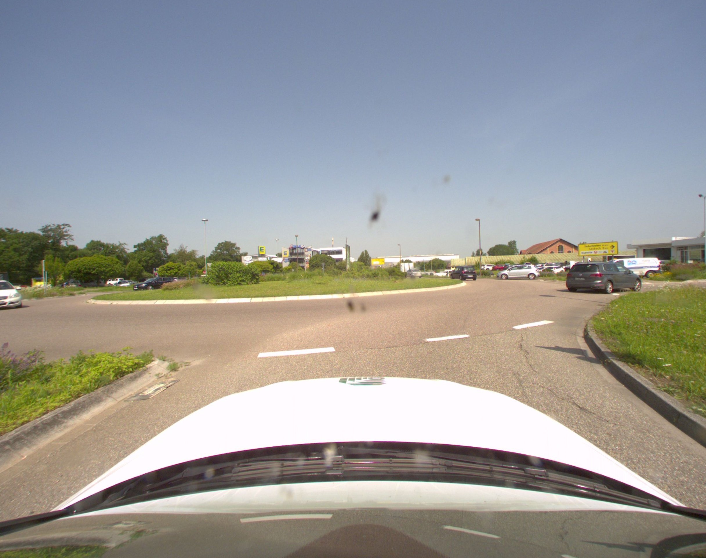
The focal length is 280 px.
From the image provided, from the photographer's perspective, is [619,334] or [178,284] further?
[178,284]

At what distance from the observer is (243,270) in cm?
2045

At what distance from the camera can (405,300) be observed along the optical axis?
11.2 meters

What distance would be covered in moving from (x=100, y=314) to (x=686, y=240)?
7953 centimetres

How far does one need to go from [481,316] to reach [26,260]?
96.5m

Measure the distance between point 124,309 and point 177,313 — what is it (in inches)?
147

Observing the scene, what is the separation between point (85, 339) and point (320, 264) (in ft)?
177

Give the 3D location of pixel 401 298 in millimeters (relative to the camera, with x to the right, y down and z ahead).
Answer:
(2086, 810, 12004)

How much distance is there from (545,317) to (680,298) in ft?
19.0

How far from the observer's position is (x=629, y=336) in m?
4.54

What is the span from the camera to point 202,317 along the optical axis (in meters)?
8.92

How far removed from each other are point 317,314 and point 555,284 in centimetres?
1872

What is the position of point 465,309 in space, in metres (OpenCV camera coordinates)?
(3.64, 0.97, 9.07)

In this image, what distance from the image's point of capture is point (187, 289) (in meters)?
18.4

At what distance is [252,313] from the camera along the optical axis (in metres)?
9.43

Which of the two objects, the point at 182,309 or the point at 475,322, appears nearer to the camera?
the point at 475,322

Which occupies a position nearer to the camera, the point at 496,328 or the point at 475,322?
the point at 496,328

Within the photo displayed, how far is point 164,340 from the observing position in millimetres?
6490

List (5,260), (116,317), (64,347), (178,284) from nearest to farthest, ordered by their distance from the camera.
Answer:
(64,347) → (116,317) → (178,284) → (5,260)

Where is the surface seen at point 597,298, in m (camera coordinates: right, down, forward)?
(10.06, 0.78, 11.41)

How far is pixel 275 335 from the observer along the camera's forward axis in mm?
6422

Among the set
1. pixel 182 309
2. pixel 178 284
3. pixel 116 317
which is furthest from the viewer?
pixel 178 284

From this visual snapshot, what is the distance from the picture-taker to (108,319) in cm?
943
